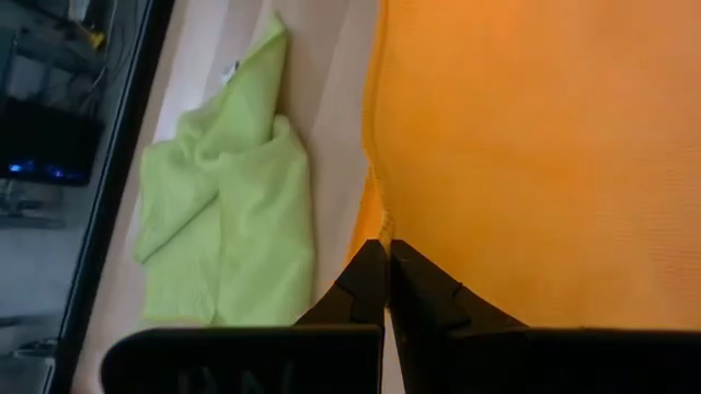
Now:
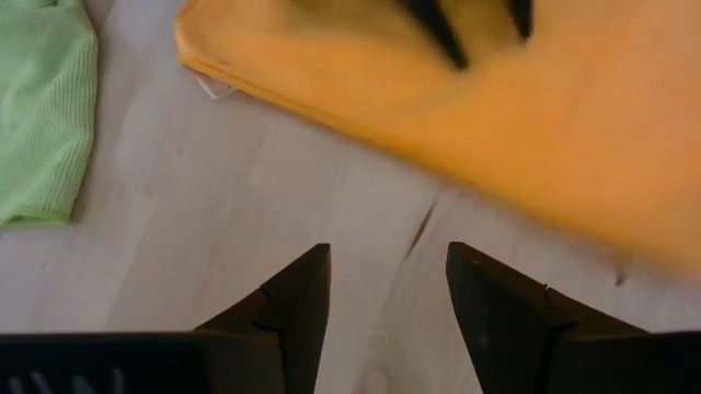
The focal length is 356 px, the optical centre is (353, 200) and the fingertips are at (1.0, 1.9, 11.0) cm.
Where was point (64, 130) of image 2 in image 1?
[293, 251]
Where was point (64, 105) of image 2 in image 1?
[290, 228]
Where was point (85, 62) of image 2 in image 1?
[302, 184]
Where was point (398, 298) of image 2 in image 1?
out of view
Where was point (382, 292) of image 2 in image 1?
out of view
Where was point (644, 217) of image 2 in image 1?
out of view
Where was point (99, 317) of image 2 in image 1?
out of view
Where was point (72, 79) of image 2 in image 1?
[294, 203]
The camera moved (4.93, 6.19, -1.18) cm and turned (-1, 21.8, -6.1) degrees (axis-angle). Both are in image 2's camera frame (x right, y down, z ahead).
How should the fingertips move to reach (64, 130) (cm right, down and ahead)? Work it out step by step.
Match in image 1: (293, 251)
Lens distortion: small
Corrected for the turn = (293, 251) rotated by (1, -21.8, 6.1) degrees = (131, 236)
Disparity in y = 236 - 130 = 106 px
Pixels from centre = 236 - 200 = 36 px
Depth = (focal length * move down - pixels from centre * move ahead) / disparity = (356 * 6.19 - 36 * (-1.18)) / 106 = (2203.64 - (-42.48)) / 106 = 2246.12 / 106 = 21.2 cm
Right of the camera ≈ -17.5 cm
Down from the camera ≈ -4.2 cm
From the fingertips = (right, down, depth) - fingertips = (-17.5, -4.2, 21.2) - (1.0, 1.9, 11.0) = (-18.5, -6.1, 10.2) cm
Between the fingers? no
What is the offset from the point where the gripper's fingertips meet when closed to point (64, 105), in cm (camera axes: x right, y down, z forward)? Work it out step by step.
Match in image 1: (290, 228)
Lens distortion: small
Corrected for the turn = (290, 228) rotated by (1, -21.8, 6.1) degrees = (129, 210)
Disparity in y = 210 - 105 = 105 px
Pixels from centre = 210 - 200 = 10 px
Depth = (focal length * move down - pixels from centre * move ahead) / disparity = (356 * 6.19 - 10 * (-1.18)) / 105 = (2203.64 - (-11.8)) / 105 = 2215.44 / 105 = 21.1 cm
Right of the camera ≈ -17.5 cm
Down from the camera ≈ -5.7 cm
From the fingertips = (right, down, depth) - fingertips = (-17.5, -5.7, 21.1) - (1.0, 1.9, 11.0) = (-18.5, -7.6, 10.1) cm
Between the fingers? no
